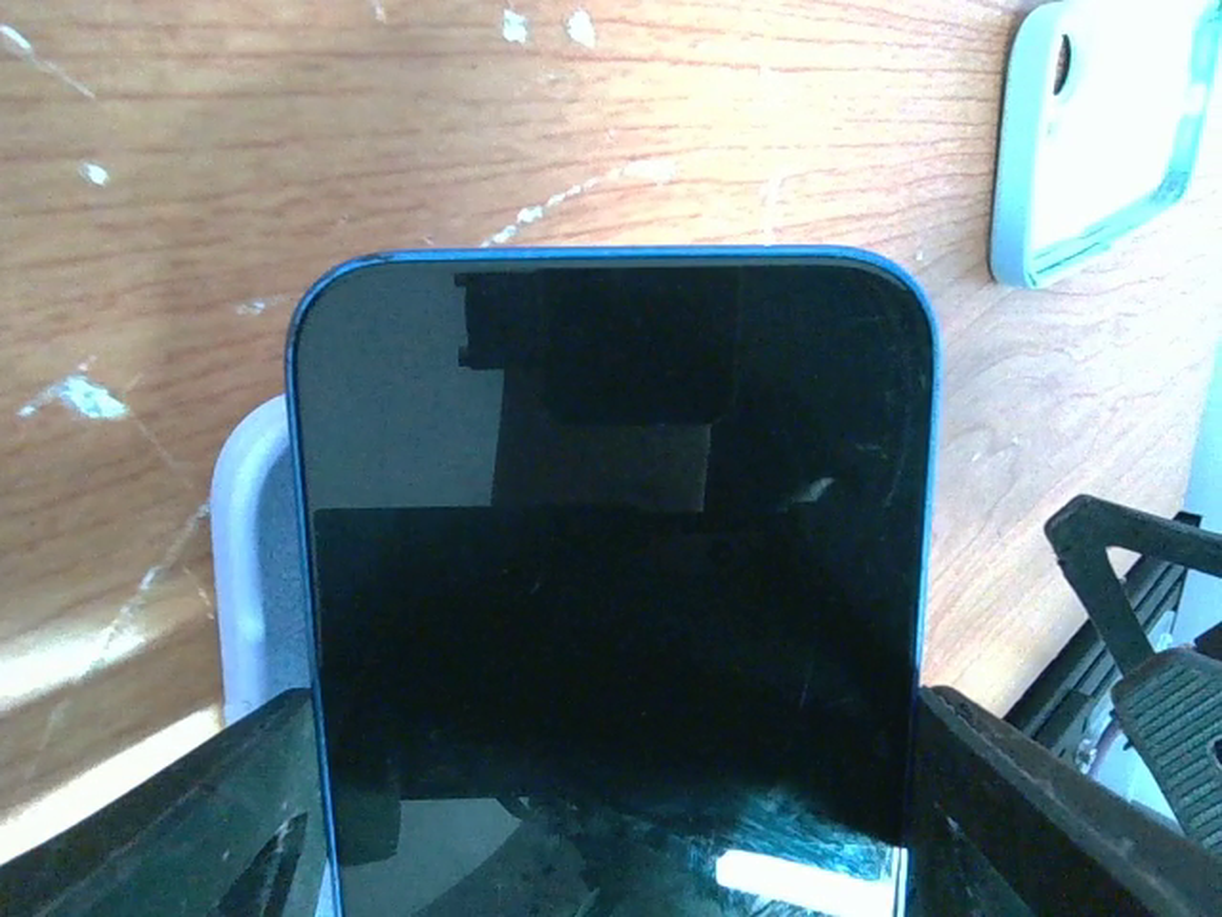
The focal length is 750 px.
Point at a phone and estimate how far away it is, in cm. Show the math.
Position in the image: (613, 488)
Edge pixels: (308, 582), (923, 582)
Span in the image = 923 - 308 = 615 px
True span ≈ 7.0 cm
Distance = focal length · true span / span in the image = 750 · 7.0 / 615 = 8.5 cm
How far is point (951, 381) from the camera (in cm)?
22.3
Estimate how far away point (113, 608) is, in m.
0.090
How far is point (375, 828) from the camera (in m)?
0.089
